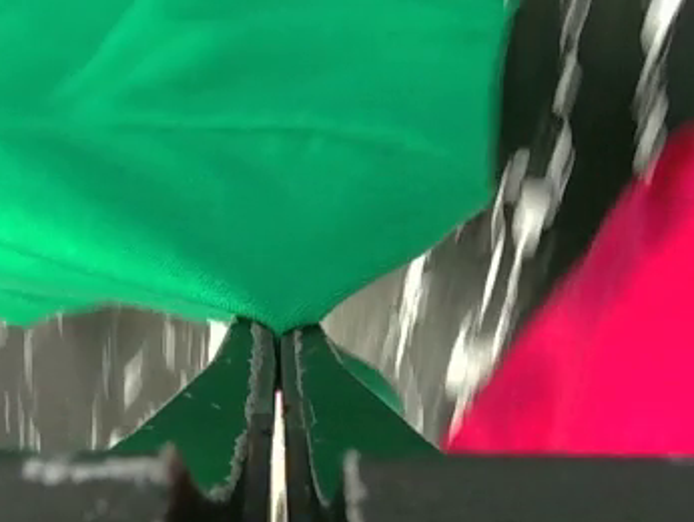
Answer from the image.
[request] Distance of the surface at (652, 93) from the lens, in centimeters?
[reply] 34.9 centimeters
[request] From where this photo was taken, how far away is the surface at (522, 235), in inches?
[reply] 14.5 inches
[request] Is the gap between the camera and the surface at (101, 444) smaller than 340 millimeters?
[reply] no
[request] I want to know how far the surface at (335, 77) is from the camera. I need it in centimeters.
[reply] 34.2 centimeters
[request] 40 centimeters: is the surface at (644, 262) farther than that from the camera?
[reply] no
